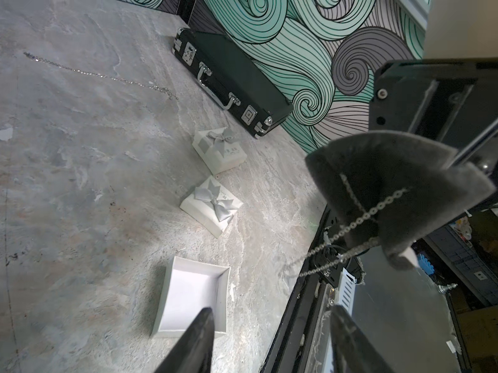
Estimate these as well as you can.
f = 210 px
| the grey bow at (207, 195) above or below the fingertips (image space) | above |
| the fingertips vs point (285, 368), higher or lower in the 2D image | higher |
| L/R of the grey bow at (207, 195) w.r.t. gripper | left |
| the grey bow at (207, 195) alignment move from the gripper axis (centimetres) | left by 9.7, down by 6.1 |
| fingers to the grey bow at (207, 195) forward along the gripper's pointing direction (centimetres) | 22.1 |
